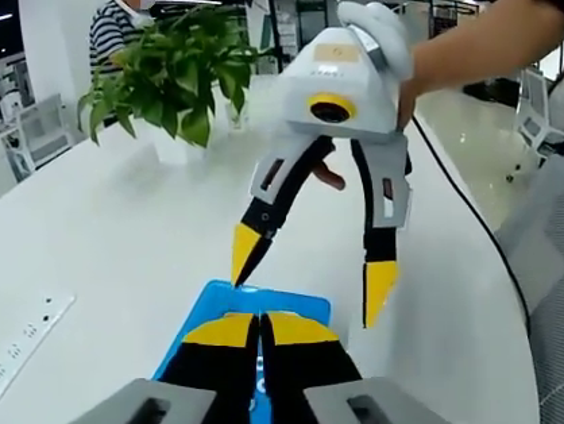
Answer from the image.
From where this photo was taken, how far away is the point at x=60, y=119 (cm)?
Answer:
about 180.4cm
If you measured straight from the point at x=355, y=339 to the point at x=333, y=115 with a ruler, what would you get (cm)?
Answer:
about 22.1cm
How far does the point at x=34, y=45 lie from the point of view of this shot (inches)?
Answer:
about 72.3in
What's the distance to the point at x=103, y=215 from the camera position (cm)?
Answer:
about 46.5cm
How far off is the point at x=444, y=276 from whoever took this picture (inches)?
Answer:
about 12.4in
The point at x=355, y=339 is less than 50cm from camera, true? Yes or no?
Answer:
yes
